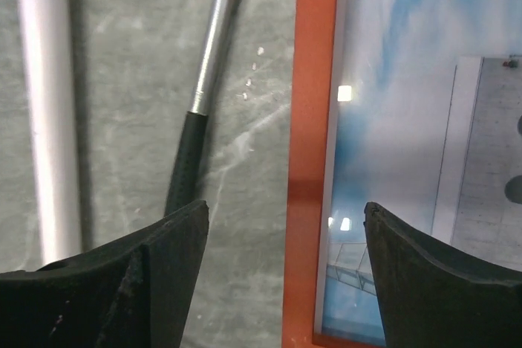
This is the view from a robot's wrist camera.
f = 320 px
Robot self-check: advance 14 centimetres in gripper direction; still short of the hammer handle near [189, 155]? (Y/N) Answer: N
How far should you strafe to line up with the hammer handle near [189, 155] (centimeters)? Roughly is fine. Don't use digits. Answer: left by seven centimetres
